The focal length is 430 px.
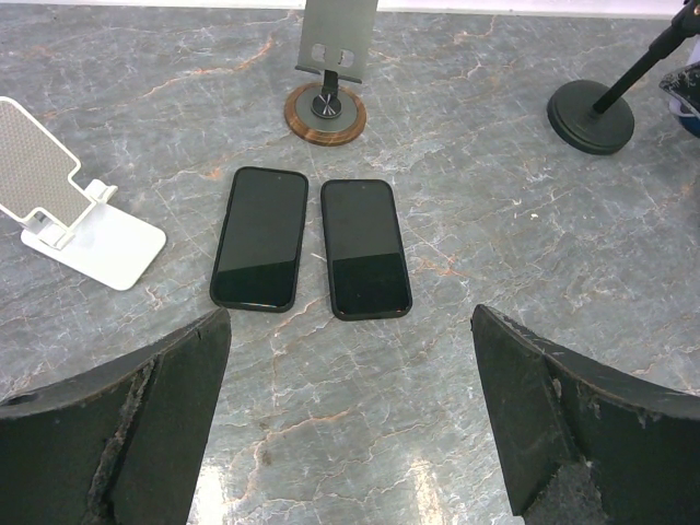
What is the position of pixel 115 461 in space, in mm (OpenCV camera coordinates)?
(-44, 36, 78)

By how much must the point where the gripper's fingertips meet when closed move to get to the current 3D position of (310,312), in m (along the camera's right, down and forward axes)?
(-0.040, 0.025, 0.240)

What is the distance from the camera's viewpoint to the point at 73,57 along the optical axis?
0.477 meters

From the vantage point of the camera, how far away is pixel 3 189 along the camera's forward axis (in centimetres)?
30.0

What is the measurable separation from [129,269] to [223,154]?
0.154 meters

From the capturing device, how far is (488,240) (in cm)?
45.5

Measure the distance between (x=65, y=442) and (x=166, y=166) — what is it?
417mm

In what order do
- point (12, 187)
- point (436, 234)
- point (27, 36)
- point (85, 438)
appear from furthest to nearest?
point (27, 36) > point (436, 234) > point (12, 187) > point (85, 438)

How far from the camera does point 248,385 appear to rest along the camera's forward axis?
35.4 centimetres

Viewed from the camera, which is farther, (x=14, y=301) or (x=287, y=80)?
(x=287, y=80)

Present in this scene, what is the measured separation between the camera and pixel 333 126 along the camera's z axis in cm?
47.8

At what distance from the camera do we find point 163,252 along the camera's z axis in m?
0.393

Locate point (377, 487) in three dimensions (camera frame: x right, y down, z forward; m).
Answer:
(0.017, 0.176, 0.336)

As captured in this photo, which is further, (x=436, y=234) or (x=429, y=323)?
(x=436, y=234)

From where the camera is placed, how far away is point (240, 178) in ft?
1.401

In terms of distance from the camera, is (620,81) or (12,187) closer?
(12,187)

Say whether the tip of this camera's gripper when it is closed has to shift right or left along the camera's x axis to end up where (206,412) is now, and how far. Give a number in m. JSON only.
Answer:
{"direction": "left", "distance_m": 0.042}

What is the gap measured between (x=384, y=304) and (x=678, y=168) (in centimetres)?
45.6

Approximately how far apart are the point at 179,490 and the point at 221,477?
9.69 inches

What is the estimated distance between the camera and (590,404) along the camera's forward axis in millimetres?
76

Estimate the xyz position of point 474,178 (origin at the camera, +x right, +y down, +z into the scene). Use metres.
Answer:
(0.135, -0.098, 0.489)

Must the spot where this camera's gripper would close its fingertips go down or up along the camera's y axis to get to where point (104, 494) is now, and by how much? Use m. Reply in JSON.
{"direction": "down", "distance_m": 0.022}

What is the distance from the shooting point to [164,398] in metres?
0.098

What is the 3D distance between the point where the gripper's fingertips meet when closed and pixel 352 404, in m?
0.233

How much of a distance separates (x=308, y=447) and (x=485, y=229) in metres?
0.282

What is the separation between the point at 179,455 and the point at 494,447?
1.057 ft

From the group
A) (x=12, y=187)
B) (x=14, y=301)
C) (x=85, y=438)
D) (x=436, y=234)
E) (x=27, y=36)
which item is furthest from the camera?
(x=27, y=36)
